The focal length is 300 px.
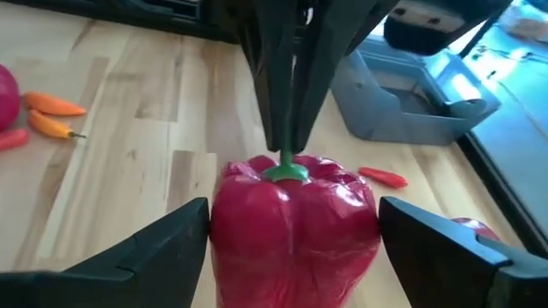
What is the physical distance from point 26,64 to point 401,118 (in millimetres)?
435

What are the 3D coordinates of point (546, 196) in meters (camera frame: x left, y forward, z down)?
(-1.744, 1.934, 0.271)

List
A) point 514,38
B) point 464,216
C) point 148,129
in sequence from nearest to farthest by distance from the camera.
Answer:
point 148,129, point 464,216, point 514,38

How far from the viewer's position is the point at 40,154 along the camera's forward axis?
263 millimetres

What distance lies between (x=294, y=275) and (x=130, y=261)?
0.061 meters

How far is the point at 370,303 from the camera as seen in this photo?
0.261 meters

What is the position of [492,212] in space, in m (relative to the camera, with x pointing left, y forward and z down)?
(-0.277, 0.381, 0.075)

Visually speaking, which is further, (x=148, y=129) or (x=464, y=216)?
(x=464, y=216)

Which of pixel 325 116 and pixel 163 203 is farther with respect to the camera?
pixel 325 116

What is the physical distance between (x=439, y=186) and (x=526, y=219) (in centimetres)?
10.4

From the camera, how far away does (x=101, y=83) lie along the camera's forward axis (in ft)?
1.106

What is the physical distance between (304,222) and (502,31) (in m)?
4.842

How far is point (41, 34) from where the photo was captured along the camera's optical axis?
0.361 m

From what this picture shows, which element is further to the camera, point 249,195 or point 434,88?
point 434,88

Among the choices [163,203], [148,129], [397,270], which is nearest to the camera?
[397,270]

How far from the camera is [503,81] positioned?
9.698 feet

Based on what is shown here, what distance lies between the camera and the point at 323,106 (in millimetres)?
427

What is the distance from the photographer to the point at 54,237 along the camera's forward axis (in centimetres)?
22.4

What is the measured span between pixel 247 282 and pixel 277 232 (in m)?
0.024

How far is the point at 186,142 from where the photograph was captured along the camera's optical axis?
1.043 feet

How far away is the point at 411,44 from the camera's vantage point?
17.6 cm

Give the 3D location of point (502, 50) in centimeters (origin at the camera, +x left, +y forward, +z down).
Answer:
(-258.8, 343.7, -117.0)

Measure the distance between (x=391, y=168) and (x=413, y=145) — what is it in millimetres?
73
